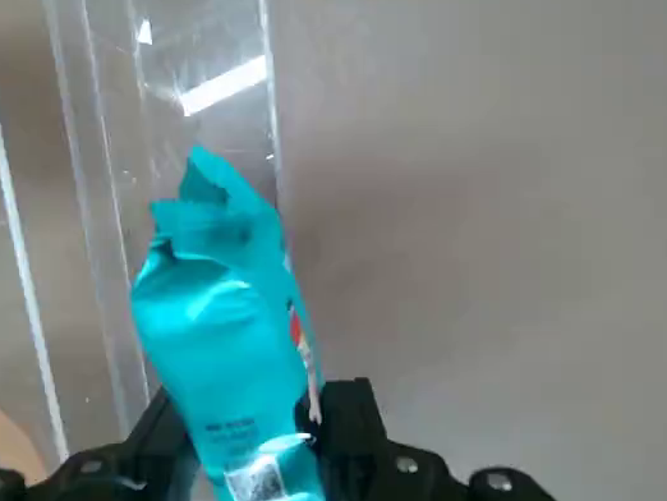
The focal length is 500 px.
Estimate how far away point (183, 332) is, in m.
0.10
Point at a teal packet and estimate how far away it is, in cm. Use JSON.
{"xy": [220, 312], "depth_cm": 9.7}
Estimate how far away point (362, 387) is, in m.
0.13
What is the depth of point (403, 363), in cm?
22.9
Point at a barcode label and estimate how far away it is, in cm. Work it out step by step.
Position in the image: (253, 485)
Opposite edges: (230, 489), (280, 475)
Size in the image = √((280 - 230)² + (489 - 475)²) = 52 px
Physical size ≈ 1.2 cm
Depth = focal length · physical size / size in the image = 500 · 1.2 / 52 = 11.5 cm
